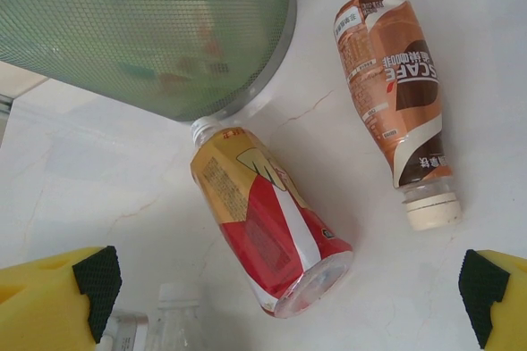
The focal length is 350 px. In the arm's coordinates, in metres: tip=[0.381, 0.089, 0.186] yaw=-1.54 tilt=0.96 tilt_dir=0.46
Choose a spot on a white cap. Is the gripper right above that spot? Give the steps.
White cap: at (440, 210)
Where the gripper would land: (421, 273)
Offset right in the picture ≈ 0.021 m
Offset up in the picture ≈ 0.035 m
Picture right, in the arm's axes = (cos(yaw), sin(yaw)) = (cos(-1.54), sin(-1.54)) = (0.031, -1.000)
Picture up, in the arm's axes = (-sin(yaw), cos(yaw)) = (1.000, 0.031)
Move = offset right × picture right + offset up × picture up = 0.021 × (0.031, -1.000) + 0.035 × (1.000, 0.031) = (0.036, -0.020) m
Goal = tip + move = (0.381, 0.089) + (0.036, -0.020) = (0.417, 0.069) m
Length of the move = √(0.036² + (-0.020)²) = 0.041 m
Lined up (within 0.02 m)? 0.041 ≥ 0.02, so no
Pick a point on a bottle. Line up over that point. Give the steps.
Bottle: at (392, 80)
Where the gripper would land: (421, 273)
Offset right in the picture ≈ 0.009 m (measured parallel to the ground, though from here the point appears left of the landing spot)
Offset up in the picture ≈ 0.114 m
Picture right, in the arm's axes = (cos(yaw), sin(yaw)) = (cos(-1.54), sin(-1.54)) = (0.031, -1.000)
Picture up, in the arm's axes = (-sin(yaw), cos(yaw)) = (1.000, 0.031)
Move = offset right × picture right + offset up × picture up = 0.009 × (0.031, -1.000) + 0.114 × (1.000, 0.031) = (0.114, -0.005) m
Goal = tip + move = (0.381, 0.089) + (0.114, -0.005) = (0.495, 0.084) m
Length of the move = √(0.114² + (-0.005)²) = 0.114 m
Already lined up (within 0.02 m)? 0.114 ≥ 0.02, so no
